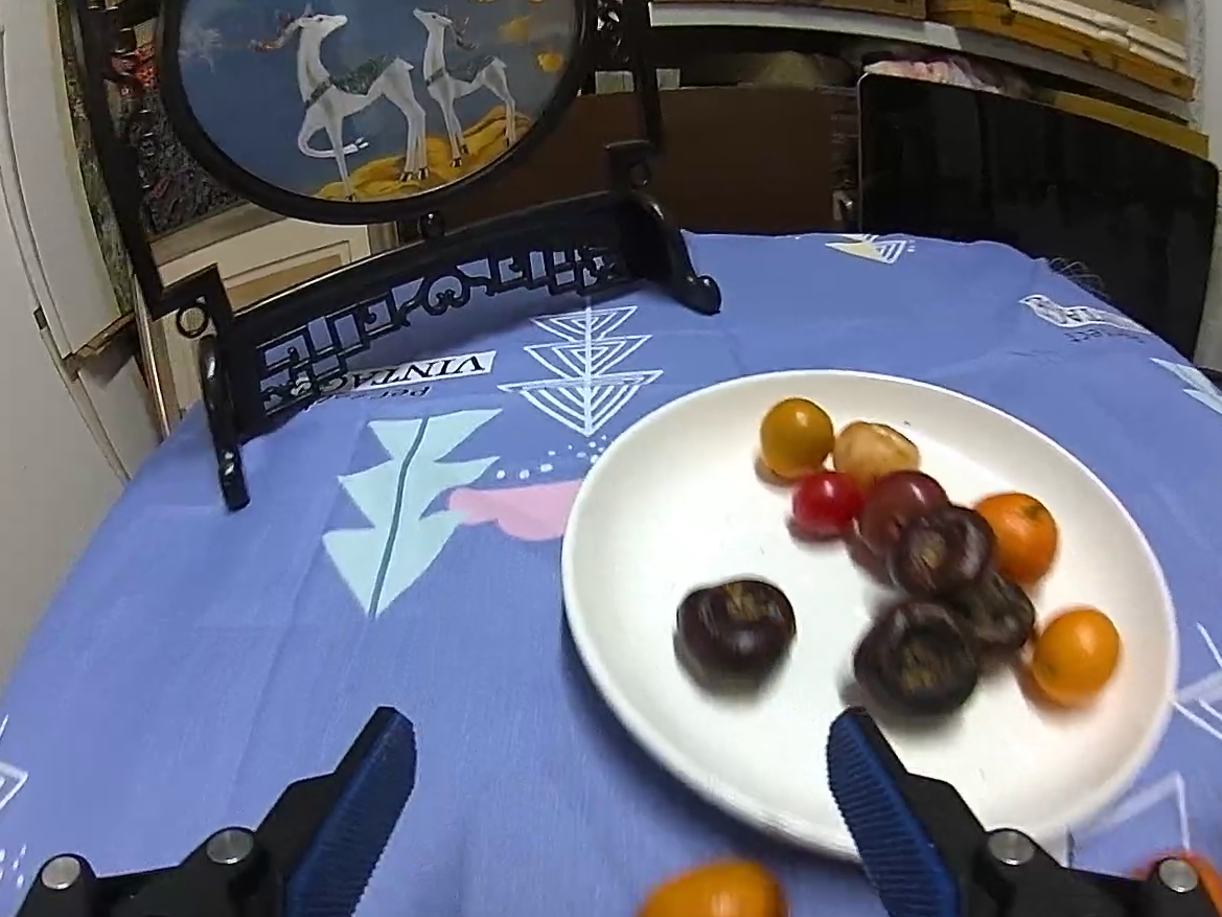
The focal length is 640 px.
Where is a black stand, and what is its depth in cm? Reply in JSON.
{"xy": [377, 42], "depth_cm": 29.4}
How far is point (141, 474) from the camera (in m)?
0.387
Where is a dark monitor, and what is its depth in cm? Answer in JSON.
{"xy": [1036, 230], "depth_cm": 95.0}
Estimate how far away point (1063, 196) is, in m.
0.895
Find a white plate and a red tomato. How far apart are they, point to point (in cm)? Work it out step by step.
White plate: pixel (660, 491), depth ≈ 28.2 cm
Red tomato: pixel (826, 499), depth ≈ 25.7 cm
Gap in the image plane ≈ 6.8 cm
Depth gap = 28.2 − 25.7 = 2.5 cm
Distance = √(gap in the image plane² + depth gap²) = √(6.8² + 2.5²) = 7.2 cm
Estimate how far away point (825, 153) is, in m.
0.978
